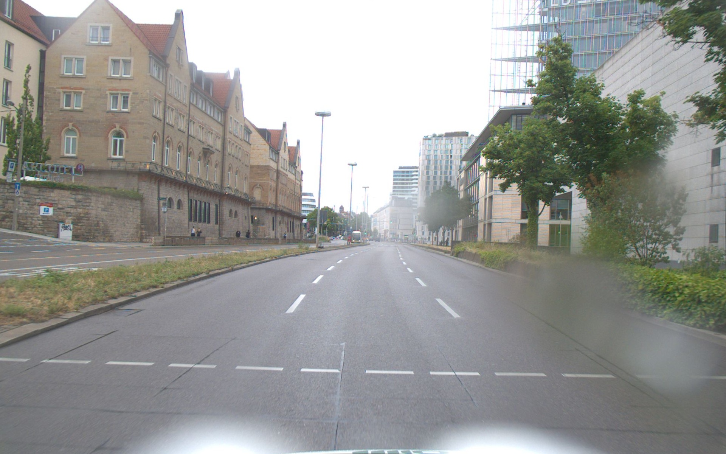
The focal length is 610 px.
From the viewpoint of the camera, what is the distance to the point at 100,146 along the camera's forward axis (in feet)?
179

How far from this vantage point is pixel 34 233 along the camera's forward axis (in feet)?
138

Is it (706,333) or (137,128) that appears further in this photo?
(137,128)

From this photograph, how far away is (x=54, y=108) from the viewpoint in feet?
180

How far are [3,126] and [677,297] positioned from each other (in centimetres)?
5439

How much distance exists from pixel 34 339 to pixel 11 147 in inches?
1816

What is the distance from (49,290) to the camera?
35.5 feet

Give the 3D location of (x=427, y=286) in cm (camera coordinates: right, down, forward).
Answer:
(157, 162, 1648)

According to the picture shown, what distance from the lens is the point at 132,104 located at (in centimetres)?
5446

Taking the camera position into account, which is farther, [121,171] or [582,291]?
[121,171]

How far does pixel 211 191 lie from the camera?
70781 millimetres

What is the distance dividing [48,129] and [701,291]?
56679 mm

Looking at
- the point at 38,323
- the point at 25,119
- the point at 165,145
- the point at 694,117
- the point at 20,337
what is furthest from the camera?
the point at 165,145

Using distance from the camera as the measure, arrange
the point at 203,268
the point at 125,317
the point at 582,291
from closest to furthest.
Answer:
the point at 125,317 → the point at 582,291 → the point at 203,268

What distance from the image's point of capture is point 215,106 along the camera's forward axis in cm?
7410

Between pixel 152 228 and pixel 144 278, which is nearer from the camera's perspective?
pixel 144 278

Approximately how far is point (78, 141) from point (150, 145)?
20.8ft

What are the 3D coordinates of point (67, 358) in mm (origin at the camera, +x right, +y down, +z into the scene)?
(-3357, 1435, 6801)

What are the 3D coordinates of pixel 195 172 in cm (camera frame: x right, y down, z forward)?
(-1914, -537, 6727)

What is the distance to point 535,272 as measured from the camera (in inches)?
755

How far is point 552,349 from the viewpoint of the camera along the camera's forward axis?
7893 millimetres

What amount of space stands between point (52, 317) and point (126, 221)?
44.5 meters

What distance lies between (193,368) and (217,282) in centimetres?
1016
